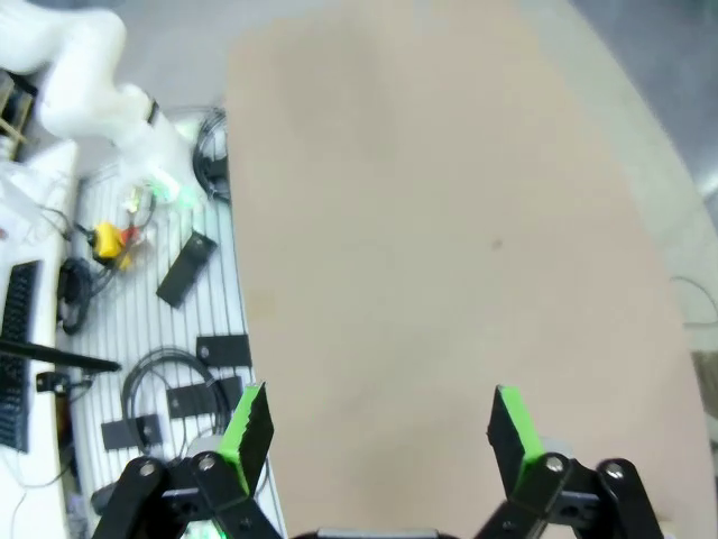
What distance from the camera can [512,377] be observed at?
467 mm

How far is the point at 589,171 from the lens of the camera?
1.731ft

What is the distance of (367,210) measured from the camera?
0.56 meters

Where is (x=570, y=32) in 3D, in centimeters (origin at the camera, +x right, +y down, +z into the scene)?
(113.6, -133.4, 169.3)

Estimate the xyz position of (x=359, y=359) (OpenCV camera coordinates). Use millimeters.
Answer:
(0, 100, 503)

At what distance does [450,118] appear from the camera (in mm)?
586

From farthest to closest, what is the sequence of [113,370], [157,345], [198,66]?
[198,66], [157,345], [113,370]

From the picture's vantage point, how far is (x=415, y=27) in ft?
2.16

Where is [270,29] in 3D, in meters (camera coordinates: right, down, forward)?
(-0.184, -0.518, 0.719)

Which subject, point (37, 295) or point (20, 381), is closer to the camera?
point (20, 381)

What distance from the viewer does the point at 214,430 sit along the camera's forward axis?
24.92 inches

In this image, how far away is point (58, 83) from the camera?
42.3 centimetres

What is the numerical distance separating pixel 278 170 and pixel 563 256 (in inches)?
17.11

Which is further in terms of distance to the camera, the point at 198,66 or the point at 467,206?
the point at 198,66

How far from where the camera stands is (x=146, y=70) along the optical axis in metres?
2.04

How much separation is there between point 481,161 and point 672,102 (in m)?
1.86

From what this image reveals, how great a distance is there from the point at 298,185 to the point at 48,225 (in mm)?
689

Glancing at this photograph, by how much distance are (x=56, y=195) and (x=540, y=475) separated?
110.1 centimetres

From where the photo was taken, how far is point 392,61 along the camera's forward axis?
2.098ft

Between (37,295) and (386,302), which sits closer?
(386,302)

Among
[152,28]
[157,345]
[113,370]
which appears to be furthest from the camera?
[152,28]

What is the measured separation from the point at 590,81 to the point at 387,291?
5.924ft

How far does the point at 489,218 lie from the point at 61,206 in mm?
935
